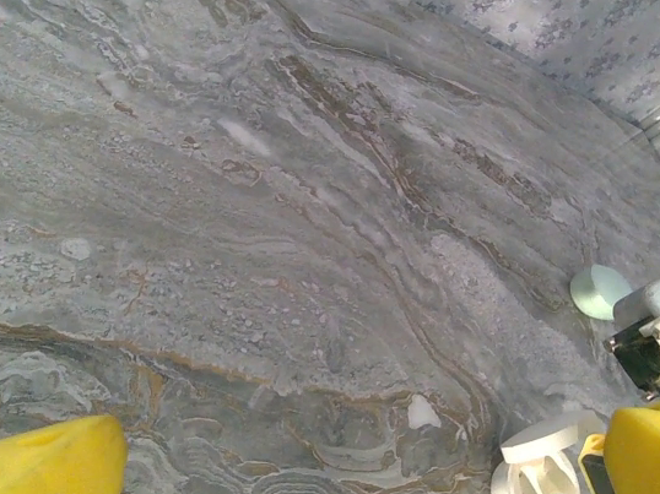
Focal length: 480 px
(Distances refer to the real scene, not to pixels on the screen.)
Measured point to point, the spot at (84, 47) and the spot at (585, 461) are 31.4 cm apart.
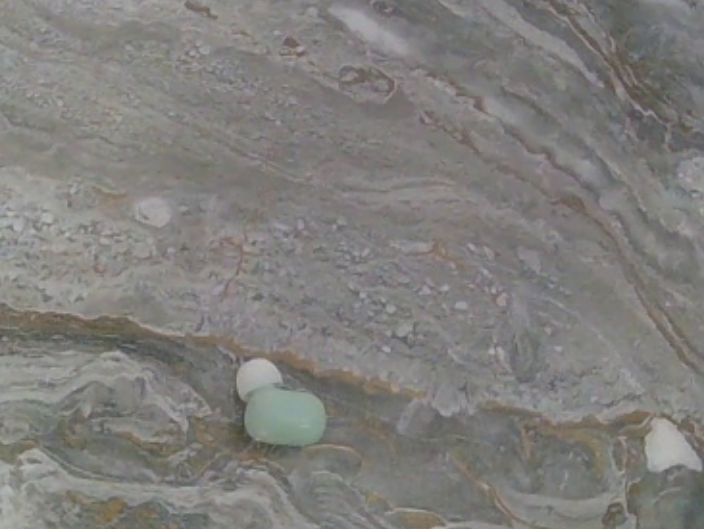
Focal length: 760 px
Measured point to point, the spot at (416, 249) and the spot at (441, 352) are 3.6 cm apart.
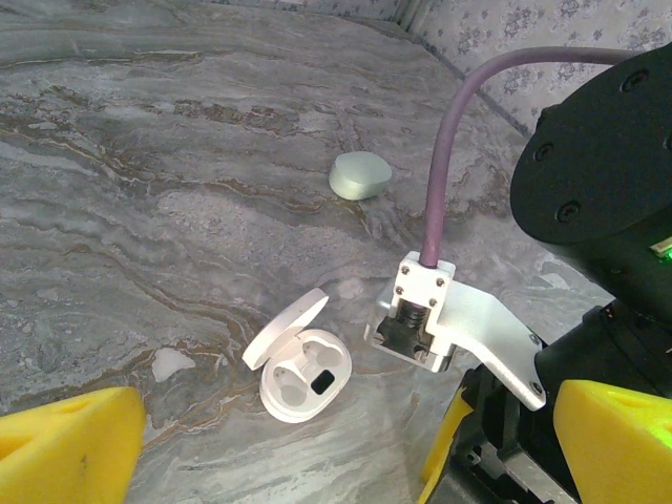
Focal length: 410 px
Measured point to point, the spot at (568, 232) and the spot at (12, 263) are 26.9 cm apart.
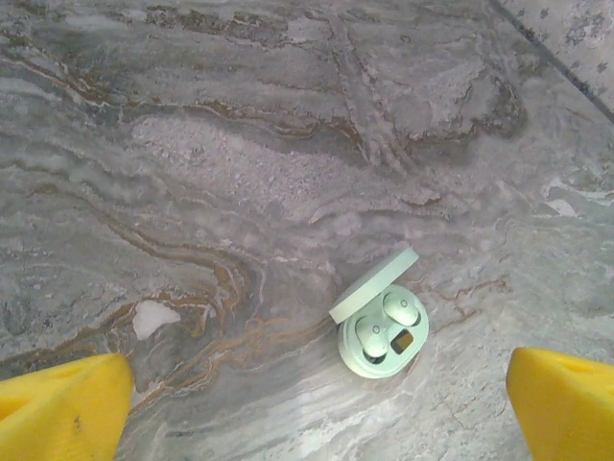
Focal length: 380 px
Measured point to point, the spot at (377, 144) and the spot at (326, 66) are 8.9 cm apart.
